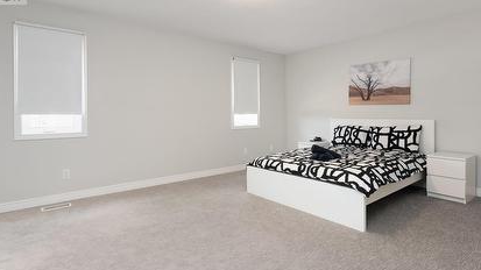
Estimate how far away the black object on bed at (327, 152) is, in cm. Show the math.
Endpoints: (310, 149), (340, 158)
True size ≈ 38.8 cm
Apparent size = √((340 - 310)² + (158 - 149)²) = 31 px
Focal length ≈ 280 px
Depth = focal length × true size / apparent size = 280 × 38.8 / 31 = 350.5 cm
